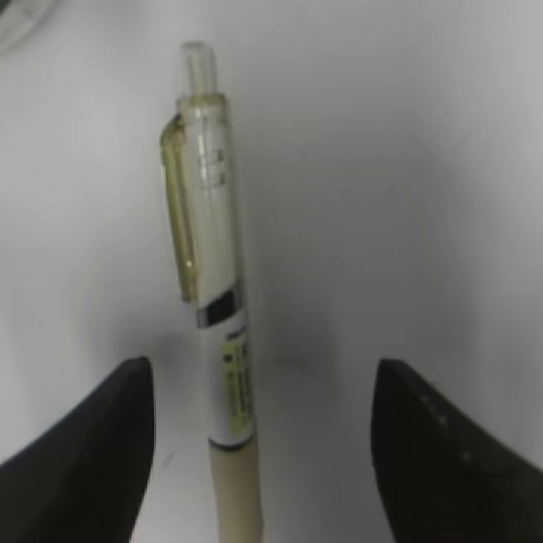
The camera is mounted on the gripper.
- From what the wrist cam shows, up or down to be dead-on the pen located at (216, 294)? Tell me briefly.
- Up.
- Estimate how much forward motion is left before the fingertips draw level with the pen located at (216, 294). Tell me briefly.
- Close to 15 mm.
- Estimate how far the pen located at (216, 294) sits to the left or right of the gripper tips. Tell me briefly.
- Roughly 10 mm left for the pen located at (216, 294).
